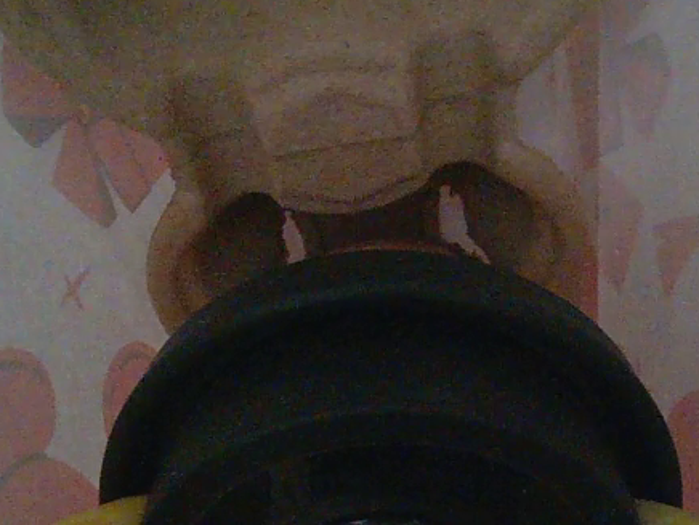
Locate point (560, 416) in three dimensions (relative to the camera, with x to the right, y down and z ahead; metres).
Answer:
(0.024, 0.018, 0.070)

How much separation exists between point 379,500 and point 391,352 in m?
0.017

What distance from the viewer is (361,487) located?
0.068 meters

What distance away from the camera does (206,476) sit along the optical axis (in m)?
0.068

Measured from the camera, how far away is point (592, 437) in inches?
2.84

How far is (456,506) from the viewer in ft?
0.225

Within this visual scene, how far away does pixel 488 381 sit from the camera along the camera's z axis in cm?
7.0

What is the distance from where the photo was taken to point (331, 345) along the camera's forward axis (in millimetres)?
74

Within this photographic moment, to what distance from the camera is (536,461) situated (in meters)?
0.065

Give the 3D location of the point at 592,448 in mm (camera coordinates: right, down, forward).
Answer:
(28, 21, 70)

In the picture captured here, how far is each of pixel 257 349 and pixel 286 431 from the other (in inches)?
0.61

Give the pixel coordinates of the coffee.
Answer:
(388,406)

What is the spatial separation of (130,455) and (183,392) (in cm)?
1.3

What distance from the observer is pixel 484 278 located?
0.256ft

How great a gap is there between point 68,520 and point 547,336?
6.7cm
